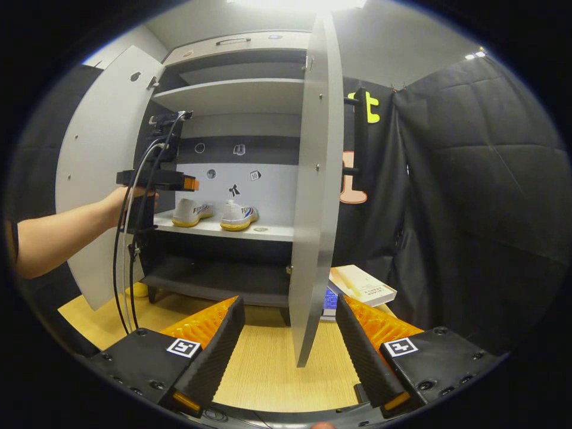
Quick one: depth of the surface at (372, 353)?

5.9 cm

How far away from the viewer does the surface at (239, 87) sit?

41.9 cm

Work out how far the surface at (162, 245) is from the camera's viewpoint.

57.6 cm

